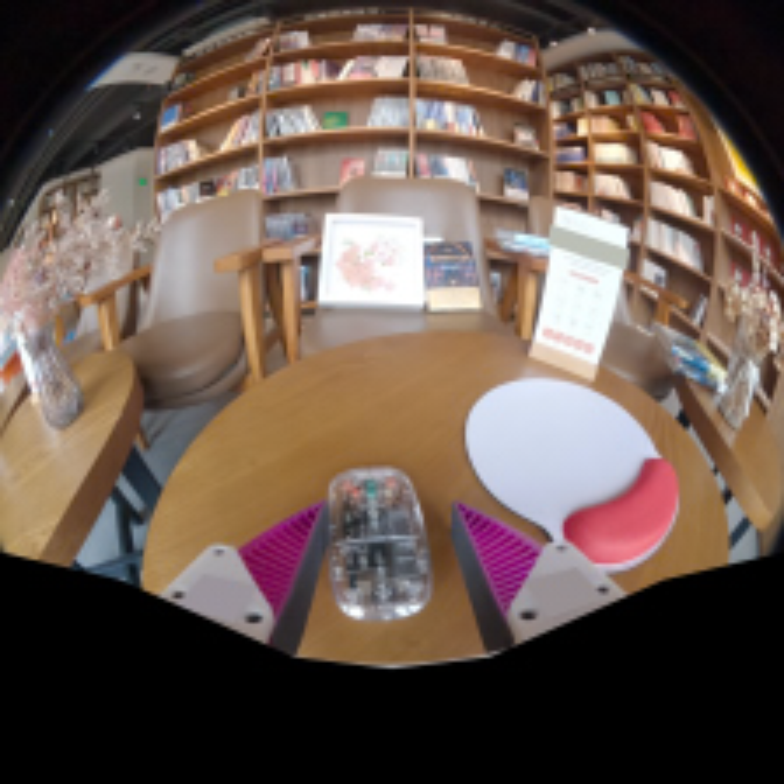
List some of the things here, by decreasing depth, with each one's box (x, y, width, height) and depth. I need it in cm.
- book: [340, 158, 24, 28], 154.8 cm
- book: [504, 168, 24, 35], 153.4 cm
- brown leather chair: [301, 175, 210, 179], 84.9 cm
- book: [424, 242, 59, 70], 82.6 cm
- white framed picture: [318, 214, 106, 94], 82.4 cm
- brown leather chair: [80, 189, 196, 221], 69.0 cm
- white desk calendar: [528, 210, 102, 172], 30.5 cm

